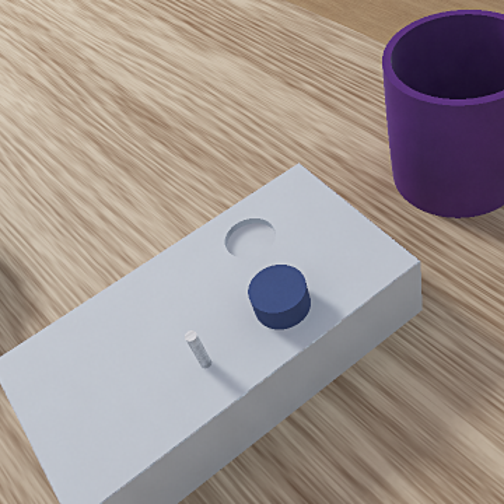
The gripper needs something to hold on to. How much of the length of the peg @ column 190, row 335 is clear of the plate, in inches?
Approx. 0.9 in.
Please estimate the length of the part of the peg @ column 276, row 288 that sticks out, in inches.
Approx. 0.5 in.
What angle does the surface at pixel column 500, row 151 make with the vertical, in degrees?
Approx. 1°.
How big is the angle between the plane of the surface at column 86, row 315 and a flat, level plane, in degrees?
Approx. 0°.
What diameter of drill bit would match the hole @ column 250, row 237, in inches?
Approx. 1.0 in.
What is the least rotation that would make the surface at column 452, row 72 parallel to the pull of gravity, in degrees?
Approx. 1°.
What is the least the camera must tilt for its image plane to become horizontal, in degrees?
Approx. 41°.
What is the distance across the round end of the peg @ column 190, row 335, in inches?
Approx. 0.2 in.
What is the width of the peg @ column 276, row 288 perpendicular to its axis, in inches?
Approx. 1.0 in.
